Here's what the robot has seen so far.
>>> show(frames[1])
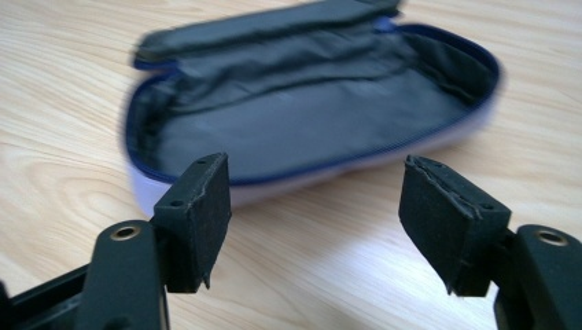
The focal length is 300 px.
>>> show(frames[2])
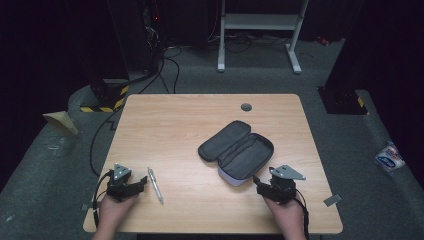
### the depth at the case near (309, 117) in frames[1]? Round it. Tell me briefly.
21cm.

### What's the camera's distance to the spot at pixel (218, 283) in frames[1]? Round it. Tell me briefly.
It's roughly 15cm from the lens.

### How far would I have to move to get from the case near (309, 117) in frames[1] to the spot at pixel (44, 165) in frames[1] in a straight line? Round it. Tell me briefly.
I'd say 18cm.

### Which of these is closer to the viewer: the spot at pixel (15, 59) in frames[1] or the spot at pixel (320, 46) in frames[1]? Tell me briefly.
The spot at pixel (320, 46) in frames[1] is closer to the camera.

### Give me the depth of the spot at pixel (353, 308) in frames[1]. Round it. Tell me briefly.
Its depth is about 14cm.

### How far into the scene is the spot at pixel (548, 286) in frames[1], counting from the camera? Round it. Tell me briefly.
That's 5cm.

